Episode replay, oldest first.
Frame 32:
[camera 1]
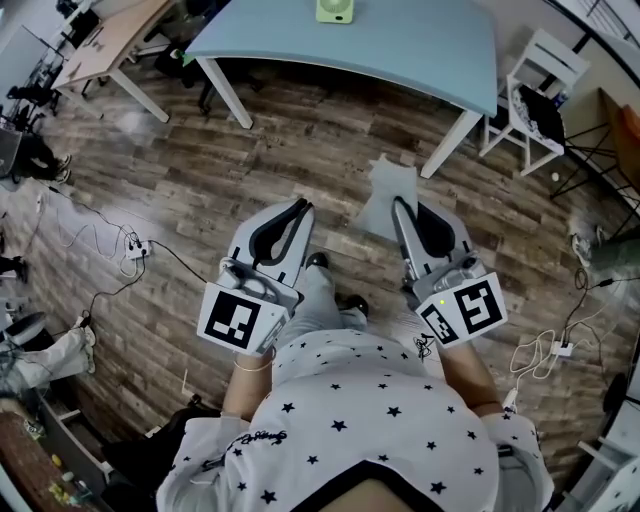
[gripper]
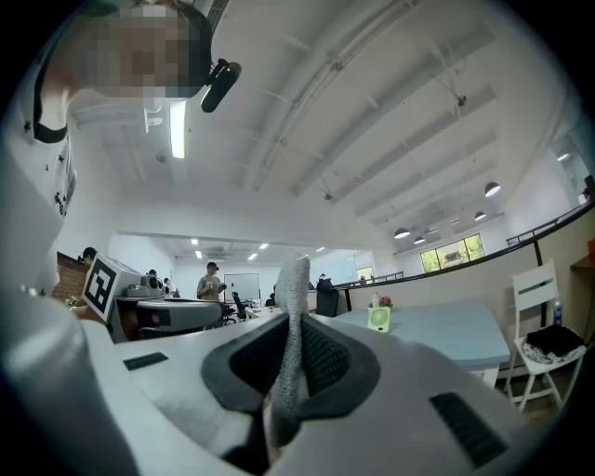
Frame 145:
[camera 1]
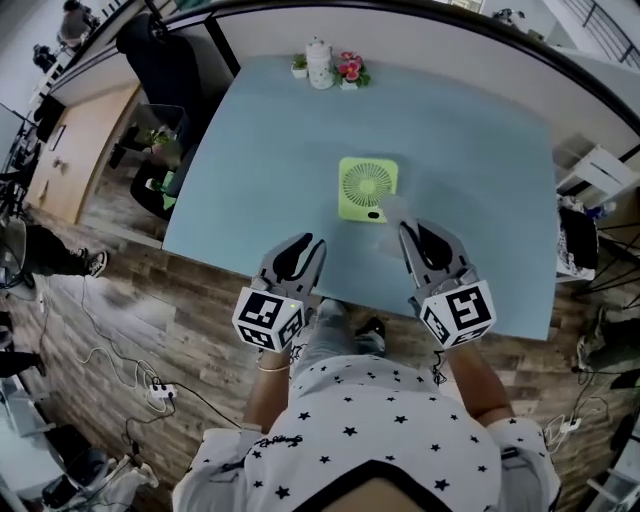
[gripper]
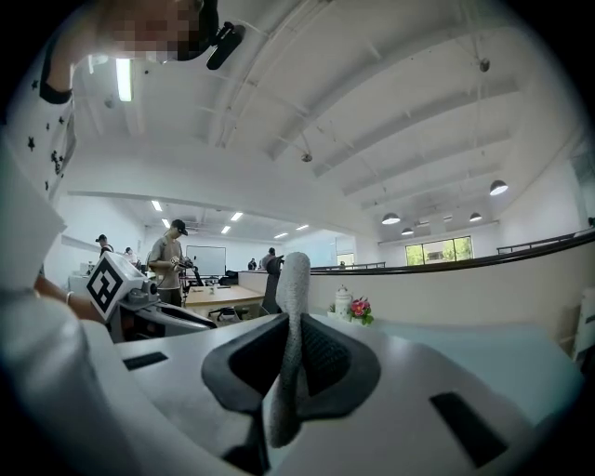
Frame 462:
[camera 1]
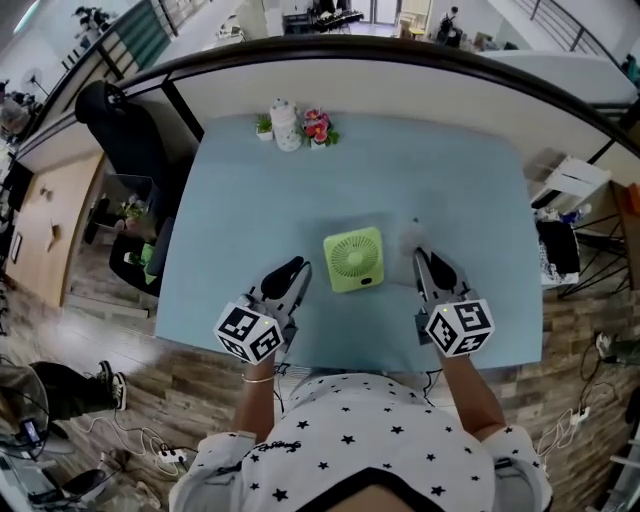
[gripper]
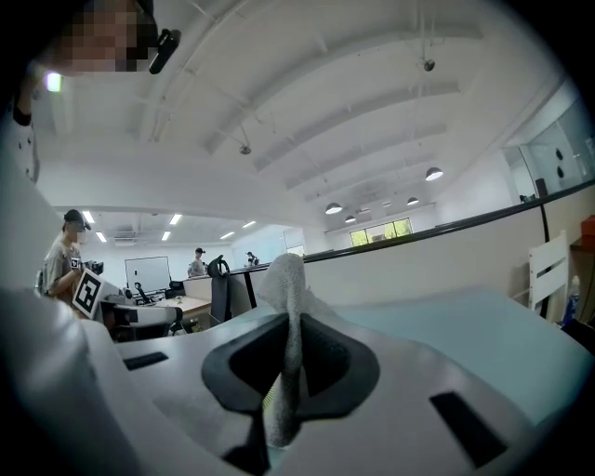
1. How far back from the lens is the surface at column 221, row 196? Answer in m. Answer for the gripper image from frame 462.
2.64 meters from the camera.
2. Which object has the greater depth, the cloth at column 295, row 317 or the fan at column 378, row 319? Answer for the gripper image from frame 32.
Looks like the fan.
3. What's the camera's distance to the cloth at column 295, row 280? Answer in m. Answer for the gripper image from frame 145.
It's 0.11 meters away.
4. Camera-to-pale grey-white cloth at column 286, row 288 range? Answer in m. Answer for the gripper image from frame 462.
Roughly 0.11 meters.
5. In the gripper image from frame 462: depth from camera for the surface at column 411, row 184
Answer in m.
Close to 4.67 meters.
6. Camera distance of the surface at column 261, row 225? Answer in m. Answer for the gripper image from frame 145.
5.22 meters or so.
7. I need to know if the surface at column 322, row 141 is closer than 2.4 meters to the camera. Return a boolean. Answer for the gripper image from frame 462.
False
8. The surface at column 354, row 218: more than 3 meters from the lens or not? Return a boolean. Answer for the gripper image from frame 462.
True
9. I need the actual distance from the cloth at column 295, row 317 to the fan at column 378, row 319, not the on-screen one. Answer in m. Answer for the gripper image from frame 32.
Straight line: 0.88 meters.
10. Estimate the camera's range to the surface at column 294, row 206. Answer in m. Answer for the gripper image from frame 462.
Close to 4.81 meters.
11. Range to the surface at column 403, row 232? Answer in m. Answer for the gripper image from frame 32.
It's roughly 3.62 meters from the lens.
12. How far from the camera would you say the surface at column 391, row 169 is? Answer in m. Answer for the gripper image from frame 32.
I'd say 3.15 meters.
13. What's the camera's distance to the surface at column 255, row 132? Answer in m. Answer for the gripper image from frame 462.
Looks like 2.38 meters.
